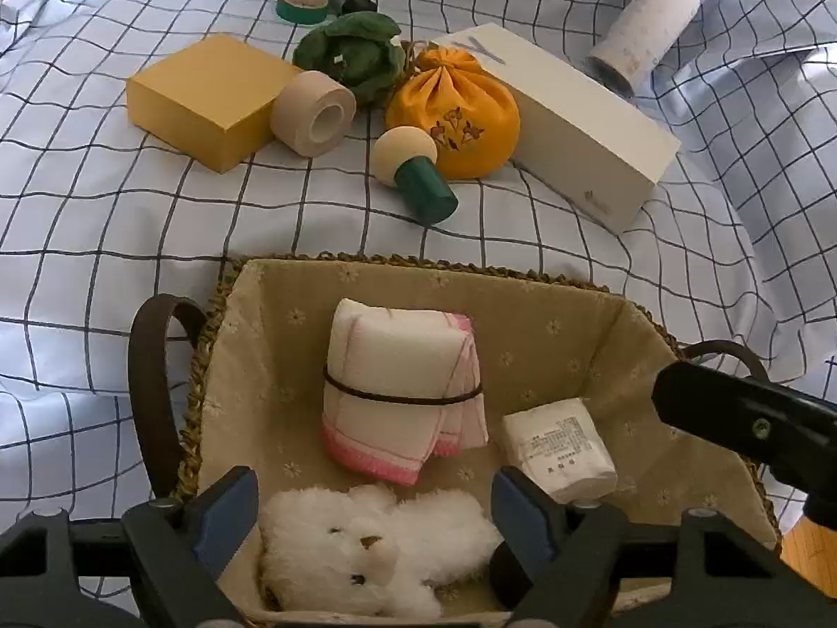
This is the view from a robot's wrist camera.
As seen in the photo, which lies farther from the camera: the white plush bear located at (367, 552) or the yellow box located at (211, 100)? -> The yellow box.
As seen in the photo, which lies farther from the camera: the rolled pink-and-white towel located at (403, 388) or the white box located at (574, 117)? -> The white box.
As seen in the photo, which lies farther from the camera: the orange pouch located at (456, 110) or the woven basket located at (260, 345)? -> The orange pouch.
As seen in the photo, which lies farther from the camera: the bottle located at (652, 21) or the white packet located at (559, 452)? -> The bottle.
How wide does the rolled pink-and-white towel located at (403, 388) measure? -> 75 mm.
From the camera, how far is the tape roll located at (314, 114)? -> 269 mm.
